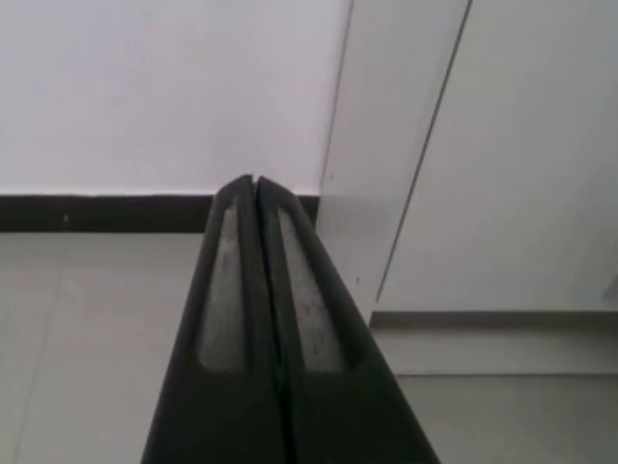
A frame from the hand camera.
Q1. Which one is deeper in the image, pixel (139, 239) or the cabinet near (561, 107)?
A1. Farther: pixel (139, 239)

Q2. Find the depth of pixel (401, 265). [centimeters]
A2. Roughly 62.0 centimeters.

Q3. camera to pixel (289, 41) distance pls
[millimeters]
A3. Looks like 722 millimeters.

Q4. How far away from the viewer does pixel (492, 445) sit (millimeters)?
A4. I'd say 747 millimeters.

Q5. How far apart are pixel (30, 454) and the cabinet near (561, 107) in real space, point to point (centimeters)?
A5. Around 64.9 centimeters, point to point.

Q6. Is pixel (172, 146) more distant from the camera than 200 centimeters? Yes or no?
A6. No

